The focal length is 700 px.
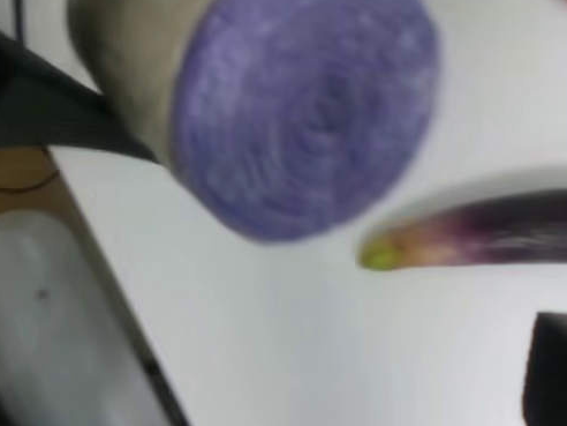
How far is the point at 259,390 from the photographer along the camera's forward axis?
448mm

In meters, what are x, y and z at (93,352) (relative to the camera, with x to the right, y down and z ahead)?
(-0.228, 0.167, 0.852)

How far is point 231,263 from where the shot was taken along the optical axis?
46.1 centimetres

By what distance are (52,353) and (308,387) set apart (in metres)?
0.517

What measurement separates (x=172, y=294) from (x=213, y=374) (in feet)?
0.192

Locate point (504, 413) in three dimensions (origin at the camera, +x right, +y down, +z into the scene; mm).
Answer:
(131, 119, 419)

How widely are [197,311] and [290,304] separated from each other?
62 millimetres

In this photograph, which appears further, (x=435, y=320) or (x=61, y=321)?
(x=61, y=321)

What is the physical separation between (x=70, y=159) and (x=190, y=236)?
0.336 ft

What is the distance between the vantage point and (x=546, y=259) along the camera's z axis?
0.398 metres

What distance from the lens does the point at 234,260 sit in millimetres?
461

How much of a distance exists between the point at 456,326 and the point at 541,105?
0.471 feet

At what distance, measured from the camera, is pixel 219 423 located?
0.450 m

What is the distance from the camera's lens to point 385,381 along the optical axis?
0.434m

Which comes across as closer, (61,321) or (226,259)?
(226,259)

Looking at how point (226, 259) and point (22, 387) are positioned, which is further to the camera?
point (22, 387)

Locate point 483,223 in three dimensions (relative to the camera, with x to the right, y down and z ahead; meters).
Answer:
(0.113, 0.006, 0.399)

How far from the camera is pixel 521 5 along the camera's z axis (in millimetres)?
442

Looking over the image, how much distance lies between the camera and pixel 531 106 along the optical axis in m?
0.434

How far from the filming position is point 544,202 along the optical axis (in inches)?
15.38

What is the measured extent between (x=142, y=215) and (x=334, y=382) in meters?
0.168
